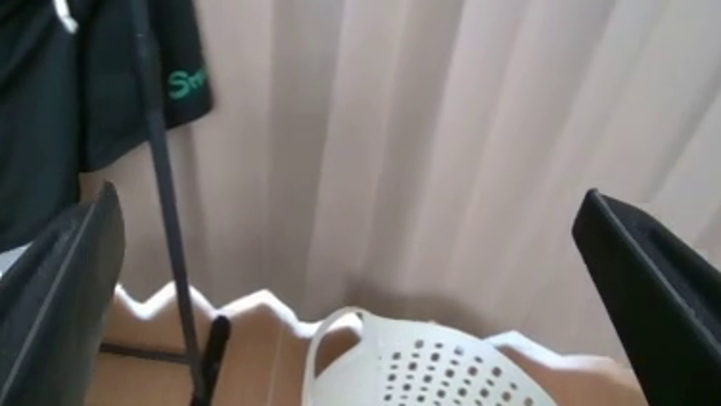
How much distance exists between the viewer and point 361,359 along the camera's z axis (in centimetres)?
105.3

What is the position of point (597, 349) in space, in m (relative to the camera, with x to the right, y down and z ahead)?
(0.526, 0.330, 1.417)

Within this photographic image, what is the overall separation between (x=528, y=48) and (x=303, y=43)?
30.8cm

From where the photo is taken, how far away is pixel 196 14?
2.828ft

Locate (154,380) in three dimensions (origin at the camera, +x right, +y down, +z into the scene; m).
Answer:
(-0.436, 0.374, 1.256)

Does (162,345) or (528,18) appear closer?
(528,18)

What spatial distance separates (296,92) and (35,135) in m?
0.404

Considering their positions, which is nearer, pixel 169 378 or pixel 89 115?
pixel 89 115

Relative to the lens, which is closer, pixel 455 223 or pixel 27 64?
pixel 27 64

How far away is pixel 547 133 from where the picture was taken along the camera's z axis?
973mm

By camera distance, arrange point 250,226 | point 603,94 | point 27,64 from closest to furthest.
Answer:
point 27,64 < point 603,94 < point 250,226

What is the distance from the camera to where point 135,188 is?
116.6 centimetres

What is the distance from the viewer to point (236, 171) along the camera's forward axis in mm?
1106

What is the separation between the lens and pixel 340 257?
1260 mm

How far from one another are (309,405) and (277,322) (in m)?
0.496

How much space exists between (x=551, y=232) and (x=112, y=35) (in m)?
0.806

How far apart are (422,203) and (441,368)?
295mm

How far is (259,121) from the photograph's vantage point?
1.024m

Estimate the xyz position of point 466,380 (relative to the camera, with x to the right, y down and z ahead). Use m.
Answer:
(0.186, 0.314, 1.099)

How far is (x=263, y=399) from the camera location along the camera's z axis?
4.138ft

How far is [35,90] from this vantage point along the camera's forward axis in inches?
26.29

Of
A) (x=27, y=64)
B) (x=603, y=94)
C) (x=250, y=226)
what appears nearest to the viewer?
(x=27, y=64)

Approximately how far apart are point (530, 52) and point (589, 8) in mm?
90
